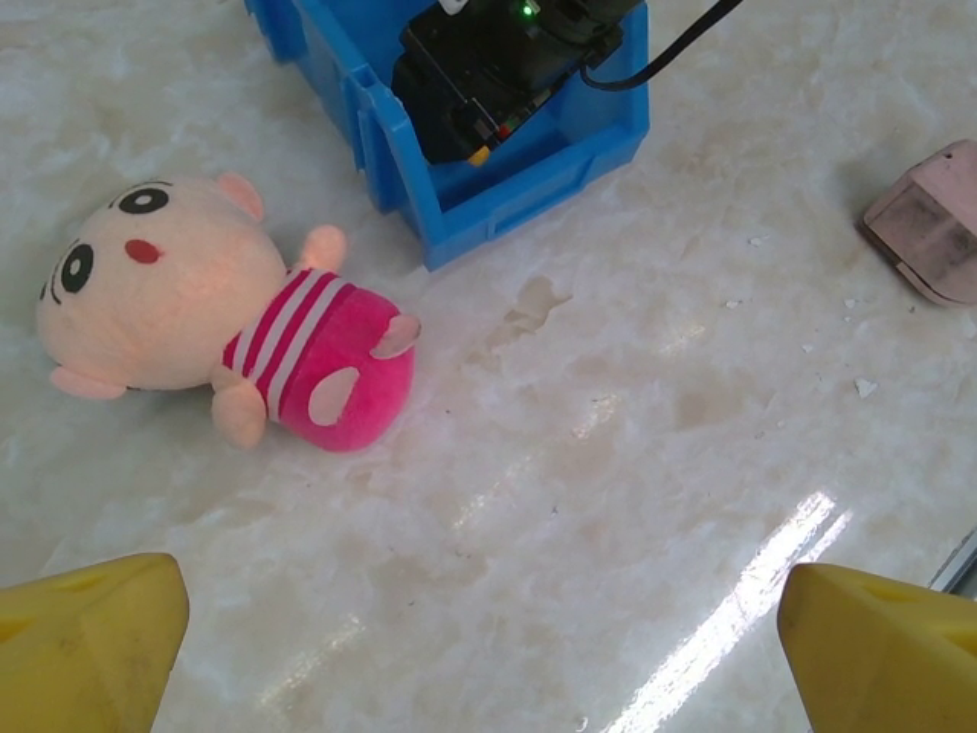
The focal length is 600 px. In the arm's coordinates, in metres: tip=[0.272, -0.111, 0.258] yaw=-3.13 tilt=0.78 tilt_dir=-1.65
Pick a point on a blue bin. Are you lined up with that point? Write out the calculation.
Blue bin: at (554, 138)
Going straight down, the gripper lands at: (440, 576)
Error right in the picture ≈ 0.069 m
Error up in the picture ≈ 0.284 m
Picture right, in the arm's axes = (cos(yaw), sin(yaw)) = (cos(-3.13), sin(-3.13)) = (-1.000, -0.012)
Picture up, in the arm's axes = (-sin(yaw), cos(yaw)) = (0.012, -1.000)
Move = error right × picture right + error up × picture up = 0.069 × (-1.000, -0.012) + 0.284 × (0.012, -1.000) = (-0.066, -0.285) m
Target = tip + move = (0.272, -0.111) + (-0.066, -0.285) = (0.206, -0.396) m
Distance to move = √((-0.066)² + (-0.285)²) = 0.293 m
Lined up (within 0.02 m)? 0.293 ≥ 0.02, so no
